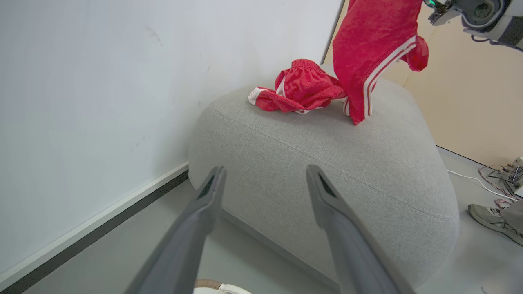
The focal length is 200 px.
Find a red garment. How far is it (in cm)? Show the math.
Pixel: (307, 88)
Endpoints: (261, 108), (327, 74)
Size in the image = √((327 - 261)² + (108 - 74)²) = 74 px
Real size ≈ 14.3 cm
Depth = focal length × real size / size in the image = 200 × 14.3 / 74 = 38.6 cm
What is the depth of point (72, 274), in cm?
38.6
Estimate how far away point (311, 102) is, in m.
0.379
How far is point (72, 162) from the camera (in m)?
0.346
